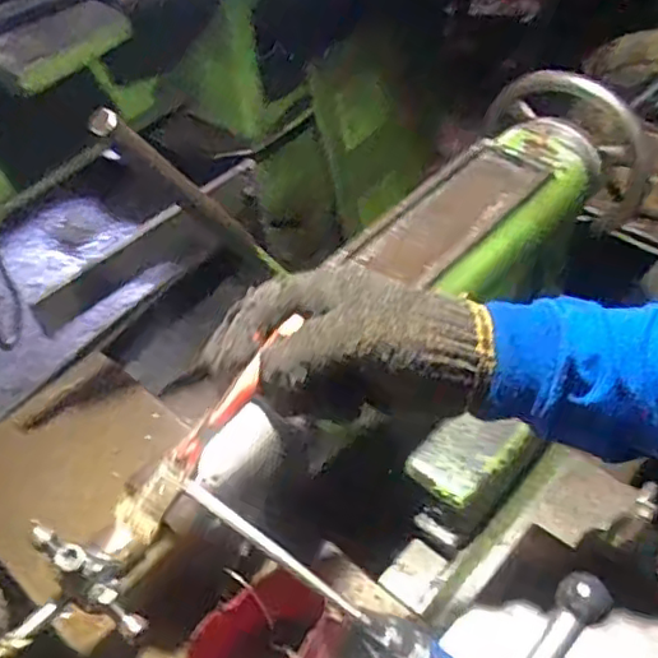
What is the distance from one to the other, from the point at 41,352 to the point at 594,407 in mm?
1468

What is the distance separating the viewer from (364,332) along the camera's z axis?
397mm

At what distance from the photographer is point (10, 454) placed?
0.728 m

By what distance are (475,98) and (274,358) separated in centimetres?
88.2

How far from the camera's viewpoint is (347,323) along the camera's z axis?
404 mm

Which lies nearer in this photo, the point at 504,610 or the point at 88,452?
the point at 504,610

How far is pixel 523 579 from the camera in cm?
55.9

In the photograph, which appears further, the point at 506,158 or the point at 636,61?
the point at 636,61

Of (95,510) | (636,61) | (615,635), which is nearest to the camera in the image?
(615,635)

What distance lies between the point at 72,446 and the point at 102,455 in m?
0.038

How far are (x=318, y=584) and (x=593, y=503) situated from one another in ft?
1.619

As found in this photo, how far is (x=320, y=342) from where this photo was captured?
401mm

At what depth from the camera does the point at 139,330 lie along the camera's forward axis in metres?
1.523

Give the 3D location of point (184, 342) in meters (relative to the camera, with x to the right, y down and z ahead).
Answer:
(-0.315, 0.029, 1.554)

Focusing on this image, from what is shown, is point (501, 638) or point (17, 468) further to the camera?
point (17, 468)

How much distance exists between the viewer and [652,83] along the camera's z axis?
1268 millimetres

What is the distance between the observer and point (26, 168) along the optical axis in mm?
1475

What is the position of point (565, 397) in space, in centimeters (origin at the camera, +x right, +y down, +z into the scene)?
(13.9, 4.0, 43.3)

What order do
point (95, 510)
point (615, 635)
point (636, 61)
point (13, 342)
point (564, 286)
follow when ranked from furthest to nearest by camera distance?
point (13, 342), point (636, 61), point (564, 286), point (95, 510), point (615, 635)

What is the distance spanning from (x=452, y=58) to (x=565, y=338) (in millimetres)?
718

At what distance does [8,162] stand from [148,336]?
46.0 centimetres

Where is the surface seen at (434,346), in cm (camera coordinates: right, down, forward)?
(5.8, 0.9, 40.4)

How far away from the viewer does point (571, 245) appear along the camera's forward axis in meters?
1.065
